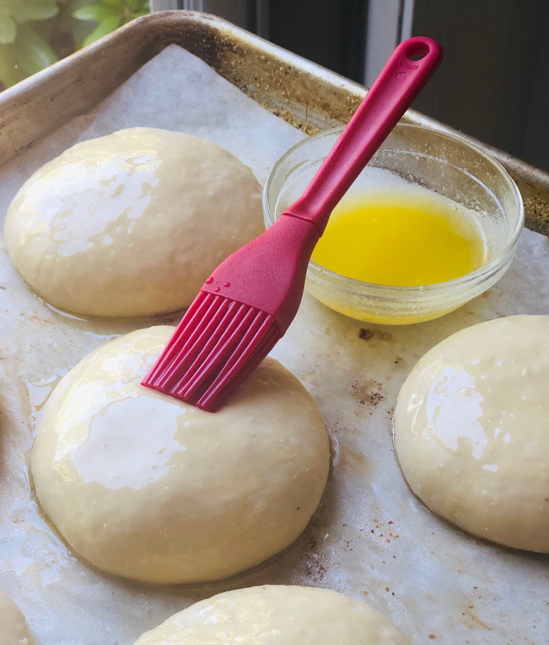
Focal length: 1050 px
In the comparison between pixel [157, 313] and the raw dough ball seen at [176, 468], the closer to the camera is the raw dough ball seen at [176, 468].
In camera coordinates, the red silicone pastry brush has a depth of 40.6 cm.
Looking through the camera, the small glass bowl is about 50.3 cm away.
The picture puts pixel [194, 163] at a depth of 47.3 cm.
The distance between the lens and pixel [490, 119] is 60.5 cm.
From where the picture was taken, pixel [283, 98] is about 54.8 cm away.
